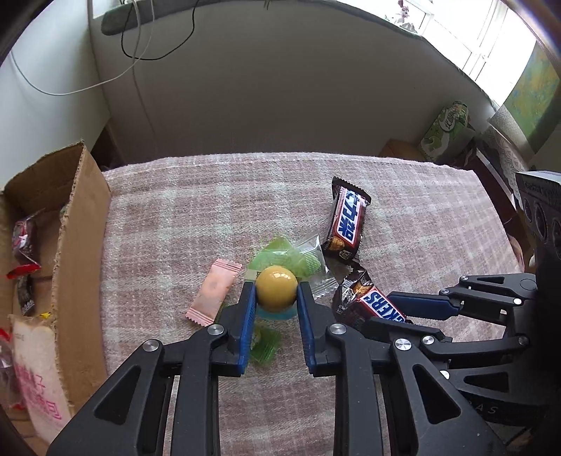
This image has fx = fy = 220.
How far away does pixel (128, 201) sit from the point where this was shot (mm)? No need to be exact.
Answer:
161
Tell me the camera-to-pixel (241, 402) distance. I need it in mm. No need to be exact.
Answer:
108
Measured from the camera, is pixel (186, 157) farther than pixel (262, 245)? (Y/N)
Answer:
Y
